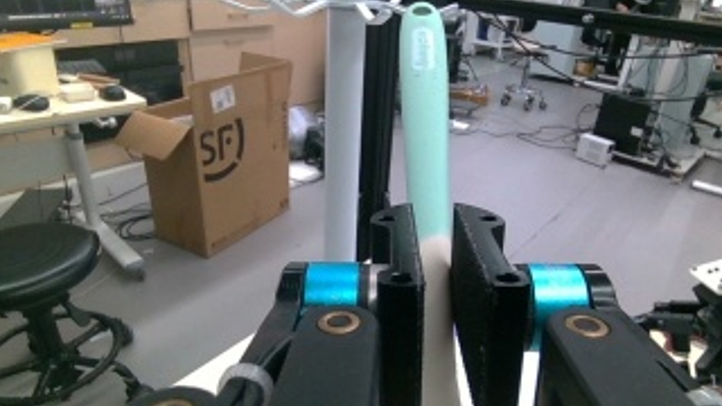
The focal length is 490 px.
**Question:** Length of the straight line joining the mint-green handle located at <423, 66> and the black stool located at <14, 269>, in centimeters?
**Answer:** Roughly 120.1 cm.

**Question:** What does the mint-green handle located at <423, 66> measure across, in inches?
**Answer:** 0.4 in

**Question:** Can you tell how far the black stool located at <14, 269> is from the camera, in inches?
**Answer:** About 40.3 in from the camera.

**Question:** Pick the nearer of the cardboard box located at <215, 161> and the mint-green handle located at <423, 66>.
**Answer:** That's the mint-green handle.

